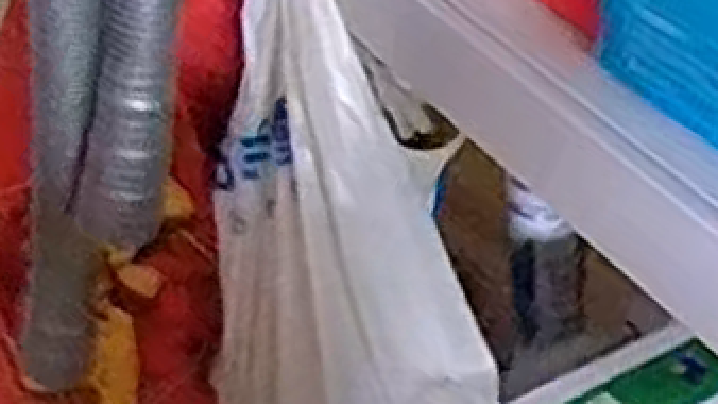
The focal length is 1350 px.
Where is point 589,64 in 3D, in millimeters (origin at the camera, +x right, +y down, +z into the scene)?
(88, -53, 522)

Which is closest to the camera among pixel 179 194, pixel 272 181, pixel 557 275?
pixel 272 181

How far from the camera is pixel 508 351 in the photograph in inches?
37.52

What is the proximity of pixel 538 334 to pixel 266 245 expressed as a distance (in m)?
0.33

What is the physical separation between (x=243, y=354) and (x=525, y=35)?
0.27 metres

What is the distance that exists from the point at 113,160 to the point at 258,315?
0.16 meters

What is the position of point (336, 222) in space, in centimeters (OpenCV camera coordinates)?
(-1.1, 1.0, 66.3)

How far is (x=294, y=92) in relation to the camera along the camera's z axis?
0.65m

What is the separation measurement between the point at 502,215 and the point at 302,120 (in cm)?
29.6

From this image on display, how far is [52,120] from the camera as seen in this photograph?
61.5cm

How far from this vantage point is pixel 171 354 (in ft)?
2.68

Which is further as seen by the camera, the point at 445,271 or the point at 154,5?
the point at 445,271

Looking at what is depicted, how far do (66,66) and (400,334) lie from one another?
21.6cm

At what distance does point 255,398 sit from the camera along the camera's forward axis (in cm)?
71.7

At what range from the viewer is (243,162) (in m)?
0.67

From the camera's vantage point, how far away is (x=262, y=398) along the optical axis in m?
0.71

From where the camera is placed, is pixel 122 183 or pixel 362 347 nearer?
pixel 122 183

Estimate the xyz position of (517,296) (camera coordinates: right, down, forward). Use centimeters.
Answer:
(11.0, 6.6, 93.8)

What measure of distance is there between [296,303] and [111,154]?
145 mm

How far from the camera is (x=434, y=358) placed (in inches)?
27.10

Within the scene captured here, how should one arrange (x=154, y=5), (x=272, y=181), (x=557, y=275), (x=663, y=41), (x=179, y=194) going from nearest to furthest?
(x=663, y=41) < (x=154, y=5) < (x=272, y=181) < (x=179, y=194) < (x=557, y=275)

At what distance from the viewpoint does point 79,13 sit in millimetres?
572

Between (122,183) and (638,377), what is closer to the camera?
(122,183)
